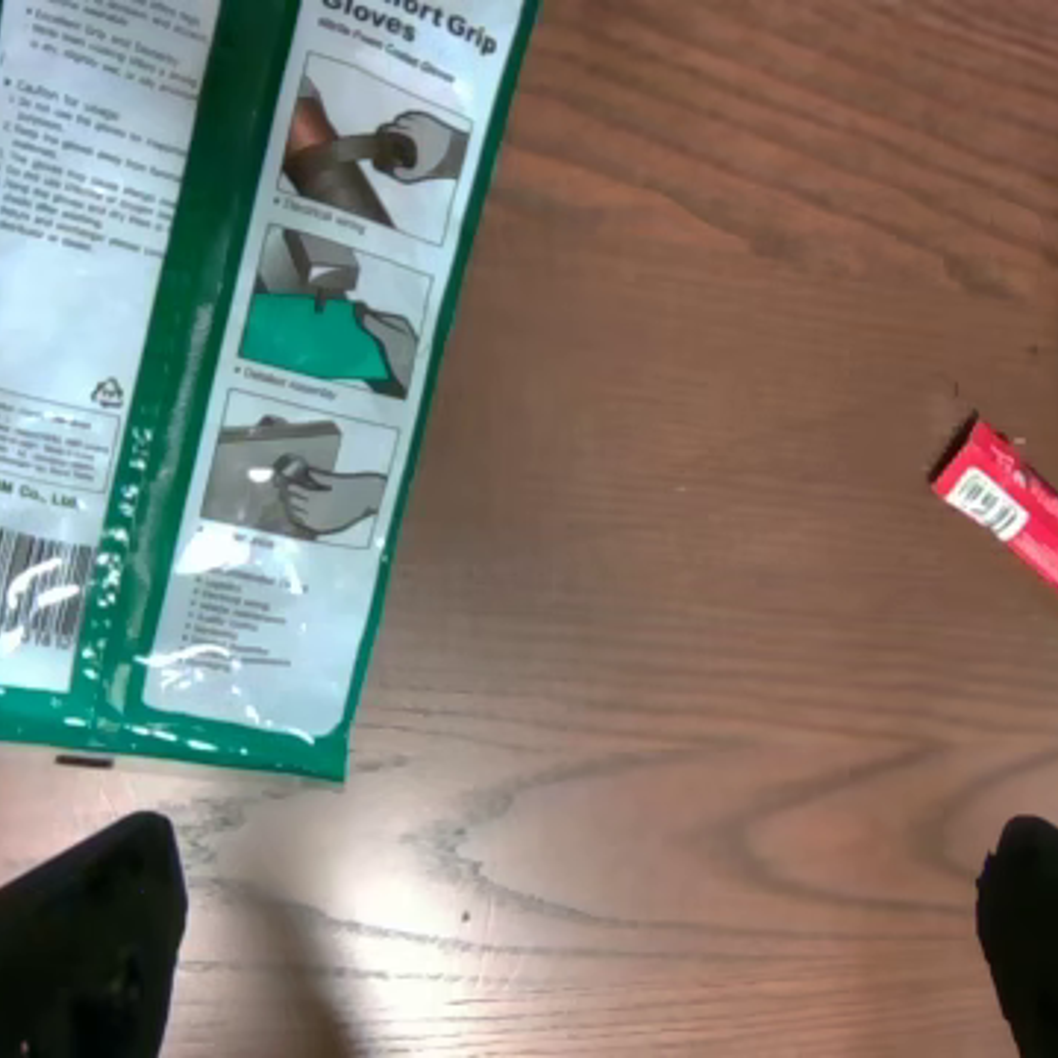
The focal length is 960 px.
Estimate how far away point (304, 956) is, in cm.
33.2
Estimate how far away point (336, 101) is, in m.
0.26
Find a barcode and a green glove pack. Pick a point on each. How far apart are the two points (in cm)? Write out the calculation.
Barcode: at (16, 574), depth ≈ 26.5 cm
Green glove pack: at (224, 186), depth ≈ 26.0 cm
Difference in the image plane ≈ 12.2 cm
Depth difference = 26.5 - 26.0 = 0.5 cm
Total distance = √(difference in the image plane² + depth difference²) = √(12.2² + 0.5²) = 12.2 cm
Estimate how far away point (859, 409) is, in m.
0.35
